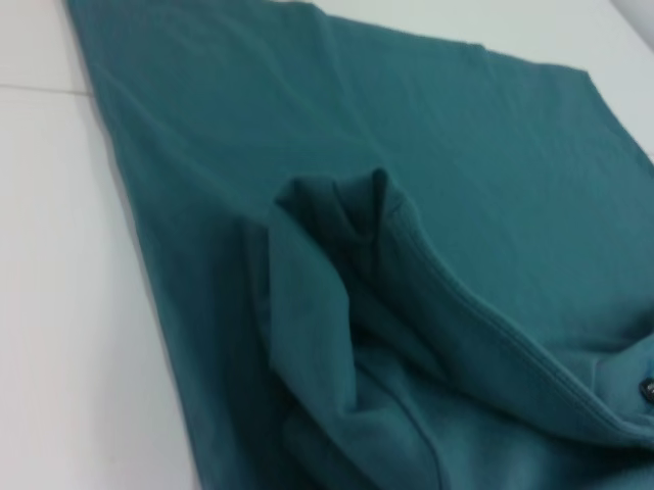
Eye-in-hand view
Seen from the camera, of the point at <498, 106> and the point at <245, 99> the further one is the point at <498, 106>.
The estimated depth of the point at <238, 63> from the camera is 38.3 centimetres.
The 3D distance between the point at <87, 427> and the point at <498, 106> comes to 41.7 centimetres.
The range from the camera to the point at <474, 182> is 43.1 centimetres.
The point at <142, 413> appears at a camera distance of 23.0 centimetres.
The distance of the point at <187, 291> from the point at <238, 63> is about 17.5 centimetres.
From the camera's viewpoint, the farther of the point at <187, 291> and the point at <87, 427> is the point at <187, 291>.
The point at <474, 182> and the point at <142, 413> sit about 28.5 centimetres from each other.
